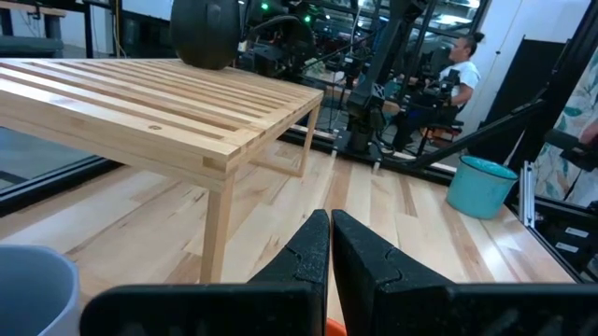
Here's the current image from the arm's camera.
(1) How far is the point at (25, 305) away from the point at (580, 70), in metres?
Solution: I'd say 0.899 metres.
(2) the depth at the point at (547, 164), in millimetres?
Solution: The camera is 3005 millimetres from the point at (547, 164).
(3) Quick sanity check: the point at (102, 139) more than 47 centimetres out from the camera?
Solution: No.
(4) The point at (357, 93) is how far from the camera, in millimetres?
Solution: Its depth is about 700 millimetres.
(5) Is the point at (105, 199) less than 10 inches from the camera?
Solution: No.
